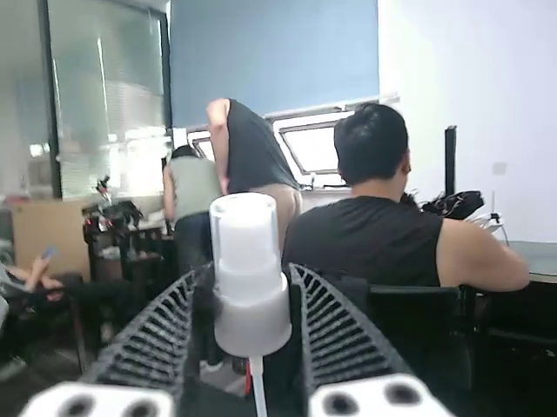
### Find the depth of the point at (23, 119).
107.4 inches

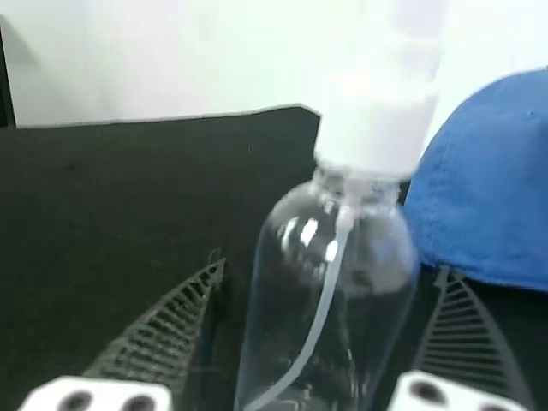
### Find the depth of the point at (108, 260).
7.7 inches

